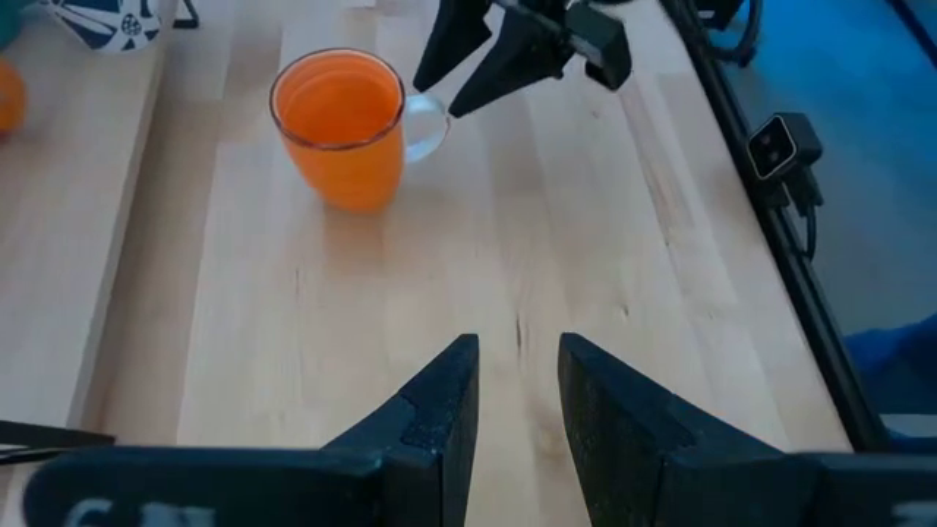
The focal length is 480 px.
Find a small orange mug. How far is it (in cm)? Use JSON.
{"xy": [340, 101], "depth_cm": 34.8}
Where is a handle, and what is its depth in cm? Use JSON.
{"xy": [425, 103], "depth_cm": 37.7}
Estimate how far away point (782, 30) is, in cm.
183.8
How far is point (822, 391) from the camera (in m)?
0.357
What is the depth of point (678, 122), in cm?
46.4
